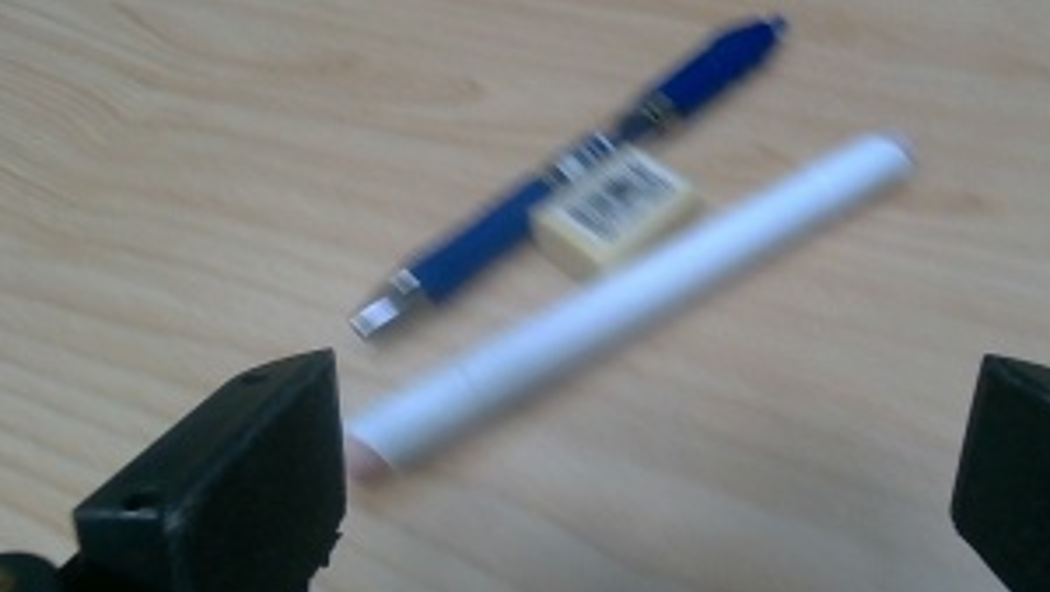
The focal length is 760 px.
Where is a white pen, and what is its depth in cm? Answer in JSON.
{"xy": [586, 324], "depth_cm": 15.5}
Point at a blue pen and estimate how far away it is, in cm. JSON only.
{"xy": [453, 260], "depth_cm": 16.6}
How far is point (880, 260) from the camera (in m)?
0.17
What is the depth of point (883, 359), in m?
0.15
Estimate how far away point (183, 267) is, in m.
0.18
